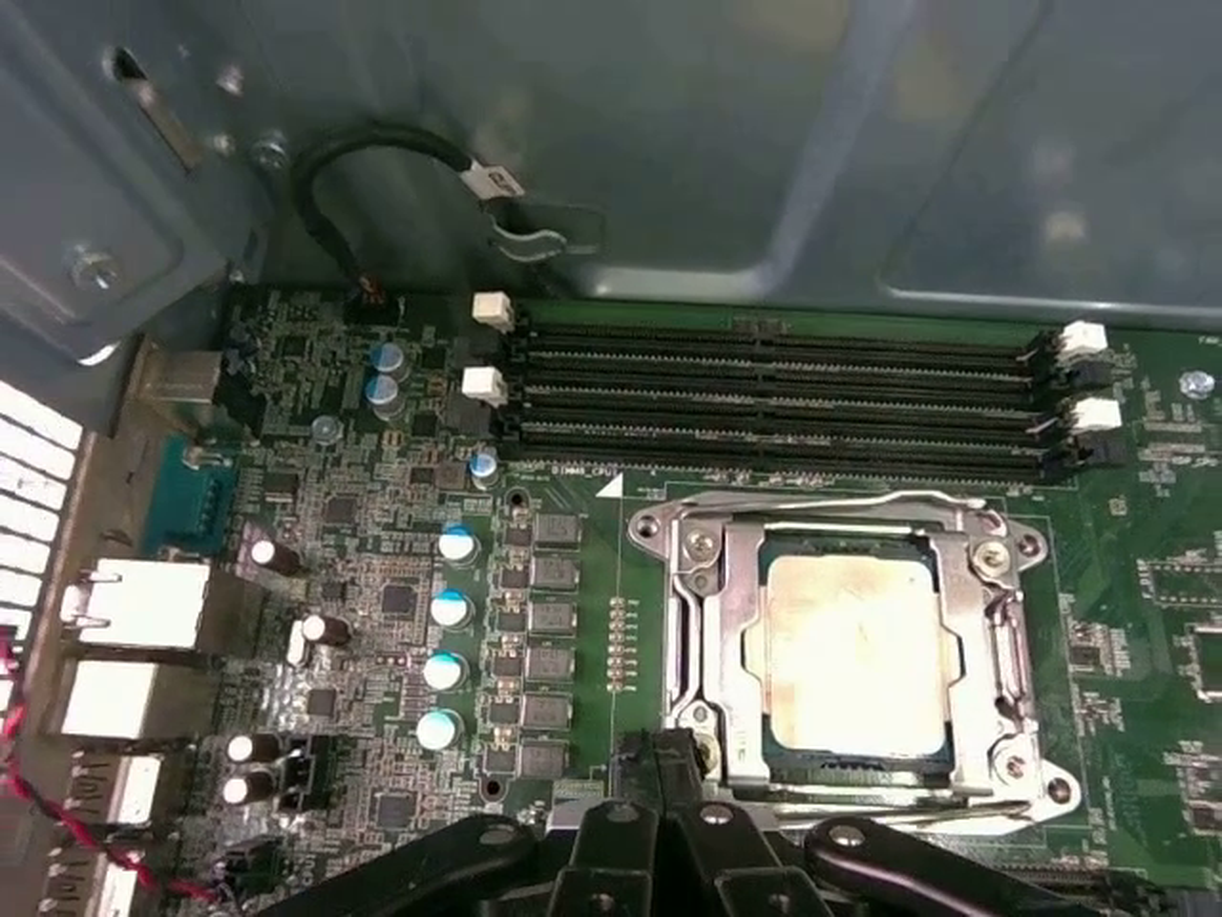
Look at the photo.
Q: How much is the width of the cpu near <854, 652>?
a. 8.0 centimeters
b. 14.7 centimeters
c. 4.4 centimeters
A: c
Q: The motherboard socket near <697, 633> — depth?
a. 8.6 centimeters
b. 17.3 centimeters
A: b
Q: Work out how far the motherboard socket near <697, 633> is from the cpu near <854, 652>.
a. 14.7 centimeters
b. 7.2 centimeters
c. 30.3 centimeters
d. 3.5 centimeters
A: d
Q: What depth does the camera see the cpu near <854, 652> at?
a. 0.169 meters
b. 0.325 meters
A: a
